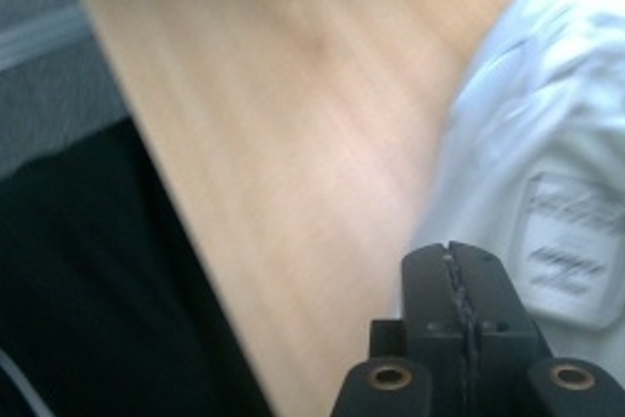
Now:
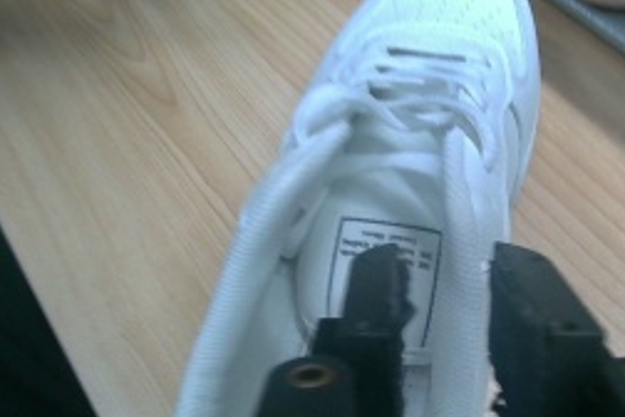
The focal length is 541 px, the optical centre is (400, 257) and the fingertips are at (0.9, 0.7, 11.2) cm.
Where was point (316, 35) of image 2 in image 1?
out of view
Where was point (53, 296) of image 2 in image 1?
[201, 219]
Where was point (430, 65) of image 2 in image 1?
out of view
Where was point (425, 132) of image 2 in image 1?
out of view
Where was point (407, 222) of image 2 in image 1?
[608, 183]
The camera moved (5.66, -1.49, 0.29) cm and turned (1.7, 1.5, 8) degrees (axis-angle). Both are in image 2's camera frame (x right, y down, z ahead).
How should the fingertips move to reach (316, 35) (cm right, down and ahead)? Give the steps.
In image 1: out of view, so can't triangulate
Estimated depth ≈ 29.8 cm
Right of the camera = (x - centre x) · depth / focal length = (316 - 400) · 29.8 / 541 = -4.6 cm
Down from the camera = (y - centre y) · depth / focal length = (35 - 257) · 29.8 / 541 = -12.2 cm
From the fingertips = (right, down, depth) - fingertips = (-4.6, -12.2, 29.8) - (0.9, 0.7, 11.2) = (-5.5, -12.9, 18.6) cm
Would closing now pinch that exact spot? no
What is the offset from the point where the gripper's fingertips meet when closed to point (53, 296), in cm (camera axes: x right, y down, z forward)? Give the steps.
In image 1: (201, 219)
Lens distortion: small
With the camera's turn undone = (201, 219) rotated by (-1.7, -1.5, -8) degrees = (183, 264)
Parallax in x = 183 - 53 = 130 px
Pixels from centre = 183 - 400 = -217 px
Depth = (focal length · move right - pixels from centre · move ahead) / parallax = (541 · 5.66 - (-217) · 0.29) / 130 = (3062.06 - (-62.93)) / 130 = 3124.99 / 130 = 24.0 cm
Right of the camera ≈ -15.6 cm
Down from the camera ≈ 1.8 cm
From the fingertips = (right, down, depth) - fingertips = (-15.6, 1.8, 24.0) - (0.9, 0.7, 11.2) = (-16.5, 1.1, 12.8) cm
Would closing now pinch that exact spot? no
